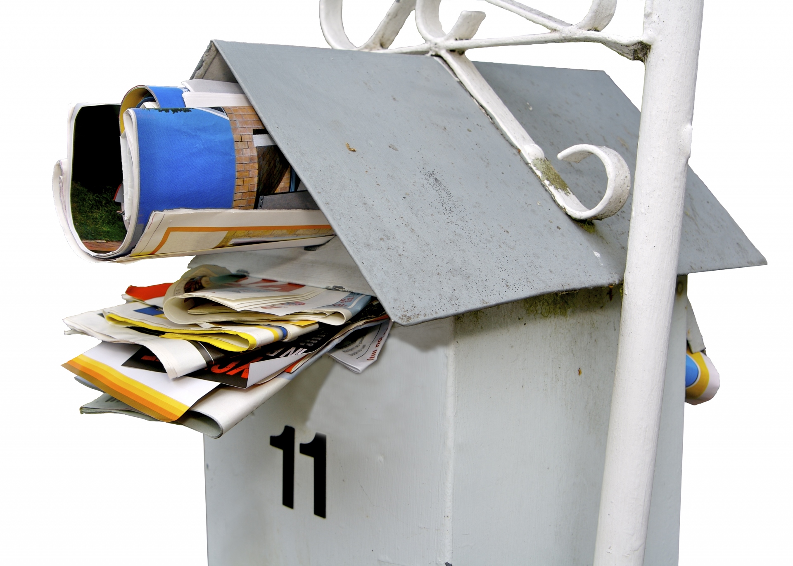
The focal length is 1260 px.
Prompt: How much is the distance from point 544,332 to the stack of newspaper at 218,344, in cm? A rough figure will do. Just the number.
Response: 24

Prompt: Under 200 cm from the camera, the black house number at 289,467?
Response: yes

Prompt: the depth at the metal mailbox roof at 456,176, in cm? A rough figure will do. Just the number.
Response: 90

